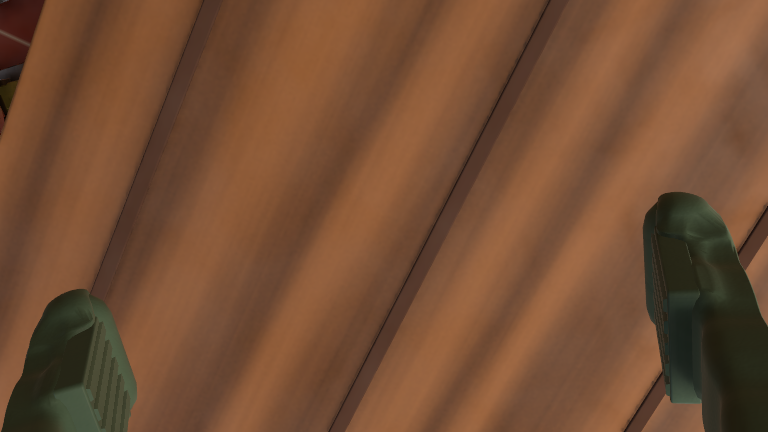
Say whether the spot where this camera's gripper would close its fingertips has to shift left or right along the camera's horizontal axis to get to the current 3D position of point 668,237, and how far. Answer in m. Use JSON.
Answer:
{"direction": "right", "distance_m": 0.061}

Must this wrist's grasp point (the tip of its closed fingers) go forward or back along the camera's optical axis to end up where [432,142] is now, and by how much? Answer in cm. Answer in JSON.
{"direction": "forward", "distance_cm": 16.6}

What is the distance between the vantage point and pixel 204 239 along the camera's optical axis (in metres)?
0.356

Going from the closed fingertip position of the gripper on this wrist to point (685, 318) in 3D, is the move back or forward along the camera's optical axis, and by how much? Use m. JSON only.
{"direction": "back", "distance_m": 0.042}

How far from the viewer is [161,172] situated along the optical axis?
347mm

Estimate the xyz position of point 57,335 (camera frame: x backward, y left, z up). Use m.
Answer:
(-0.158, 0.071, -0.026)

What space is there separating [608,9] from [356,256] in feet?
0.537

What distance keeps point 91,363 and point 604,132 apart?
0.261m

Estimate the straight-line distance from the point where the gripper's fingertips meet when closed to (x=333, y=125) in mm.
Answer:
177

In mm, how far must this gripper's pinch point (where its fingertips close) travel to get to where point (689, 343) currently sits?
71

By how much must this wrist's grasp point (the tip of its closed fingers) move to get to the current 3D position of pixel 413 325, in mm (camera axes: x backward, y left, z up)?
(-191, -16, -35)

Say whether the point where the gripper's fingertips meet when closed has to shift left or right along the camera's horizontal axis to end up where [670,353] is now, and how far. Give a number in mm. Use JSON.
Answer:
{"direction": "right", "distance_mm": 55}

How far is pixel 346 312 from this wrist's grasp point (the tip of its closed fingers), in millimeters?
192

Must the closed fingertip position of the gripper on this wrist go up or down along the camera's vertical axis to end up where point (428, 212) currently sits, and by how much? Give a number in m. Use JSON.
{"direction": "up", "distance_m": 0.022}

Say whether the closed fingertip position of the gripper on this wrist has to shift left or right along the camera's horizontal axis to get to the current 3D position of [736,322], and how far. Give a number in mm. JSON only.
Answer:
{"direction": "right", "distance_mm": 61}

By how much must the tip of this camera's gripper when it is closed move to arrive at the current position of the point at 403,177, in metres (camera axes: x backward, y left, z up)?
(-0.170, -0.010, 0.039)

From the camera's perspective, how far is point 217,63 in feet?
1.092

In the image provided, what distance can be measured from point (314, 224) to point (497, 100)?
0.346 ft

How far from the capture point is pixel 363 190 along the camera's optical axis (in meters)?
0.348

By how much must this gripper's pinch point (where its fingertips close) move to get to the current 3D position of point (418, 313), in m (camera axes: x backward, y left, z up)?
(-0.189, -0.019, -0.029)
